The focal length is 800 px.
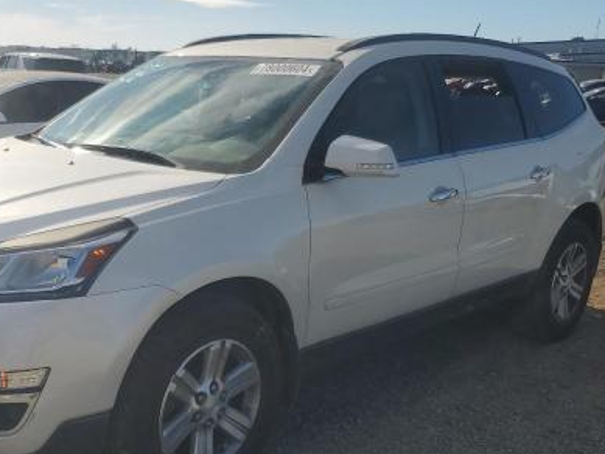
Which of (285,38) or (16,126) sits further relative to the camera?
(16,126)

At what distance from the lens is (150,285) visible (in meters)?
2.70

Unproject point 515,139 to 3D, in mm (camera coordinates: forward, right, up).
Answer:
(4781, 1222, 504)

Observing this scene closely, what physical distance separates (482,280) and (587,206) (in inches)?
50.8

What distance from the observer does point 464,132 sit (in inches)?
171

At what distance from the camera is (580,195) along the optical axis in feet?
17.2

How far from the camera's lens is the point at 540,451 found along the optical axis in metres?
3.78

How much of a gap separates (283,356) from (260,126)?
3.29ft

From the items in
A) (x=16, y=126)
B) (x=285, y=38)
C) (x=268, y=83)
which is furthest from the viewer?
(x=16, y=126)

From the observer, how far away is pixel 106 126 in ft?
13.0

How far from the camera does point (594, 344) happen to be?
5403mm

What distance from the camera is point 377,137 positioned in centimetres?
382

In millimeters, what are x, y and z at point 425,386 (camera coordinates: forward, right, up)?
(4461, 675, -883)

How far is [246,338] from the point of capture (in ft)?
10.1

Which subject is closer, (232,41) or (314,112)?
(314,112)

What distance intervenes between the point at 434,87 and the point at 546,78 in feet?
4.76

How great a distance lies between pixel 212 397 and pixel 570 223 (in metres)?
3.12

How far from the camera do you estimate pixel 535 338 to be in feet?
17.4

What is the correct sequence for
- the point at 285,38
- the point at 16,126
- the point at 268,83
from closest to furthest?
the point at 268,83
the point at 285,38
the point at 16,126

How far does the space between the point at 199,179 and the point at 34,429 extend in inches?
45.5

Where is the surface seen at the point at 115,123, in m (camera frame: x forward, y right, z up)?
(3.97, -0.94, 0.52)

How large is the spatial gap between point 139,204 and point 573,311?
3.56 meters

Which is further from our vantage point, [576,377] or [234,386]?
[576,377]
